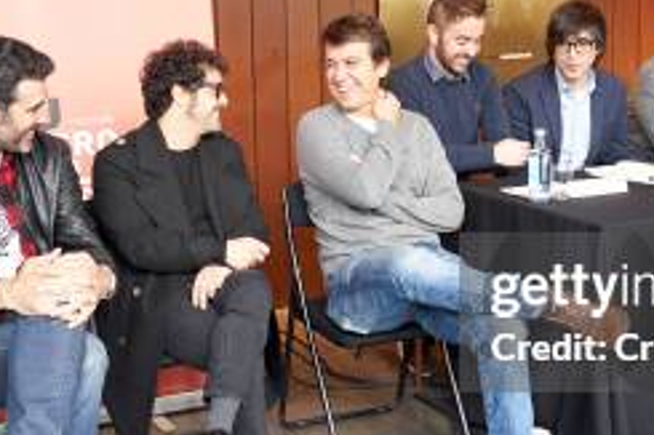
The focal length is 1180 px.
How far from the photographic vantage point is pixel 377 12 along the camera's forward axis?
5060 millimetres

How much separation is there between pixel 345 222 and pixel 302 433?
775 mm

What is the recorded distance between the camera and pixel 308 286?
17.3 ft

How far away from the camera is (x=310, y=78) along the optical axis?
501cm

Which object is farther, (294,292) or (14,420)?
(294,292)

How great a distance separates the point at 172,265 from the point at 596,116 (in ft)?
5.41

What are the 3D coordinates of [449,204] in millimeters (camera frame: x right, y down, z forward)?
(348, -40, 3355)

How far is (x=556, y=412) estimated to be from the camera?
3.29 metres

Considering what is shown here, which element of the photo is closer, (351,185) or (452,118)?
(351,185)

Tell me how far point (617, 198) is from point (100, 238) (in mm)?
1412

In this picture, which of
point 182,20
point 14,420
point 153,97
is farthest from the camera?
point 182,20

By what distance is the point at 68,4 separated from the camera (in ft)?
11.8

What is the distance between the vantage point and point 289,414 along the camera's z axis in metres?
3.85

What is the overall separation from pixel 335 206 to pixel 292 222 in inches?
6.1

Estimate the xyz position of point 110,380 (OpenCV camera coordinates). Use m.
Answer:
(-0.56, 0.42, 3.07)

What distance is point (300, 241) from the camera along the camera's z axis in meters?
5.13

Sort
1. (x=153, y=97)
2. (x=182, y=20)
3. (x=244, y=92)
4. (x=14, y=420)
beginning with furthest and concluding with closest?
(x=244, y=92) > (x=182, y=20) > (x=153, y=97) > (x=14, y=420)

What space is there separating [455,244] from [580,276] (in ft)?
2.11

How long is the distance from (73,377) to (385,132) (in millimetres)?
1181

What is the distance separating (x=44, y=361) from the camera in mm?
2642

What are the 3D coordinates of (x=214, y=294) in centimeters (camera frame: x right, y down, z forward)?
(-29, 20, 303)

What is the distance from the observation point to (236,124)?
16.1ft
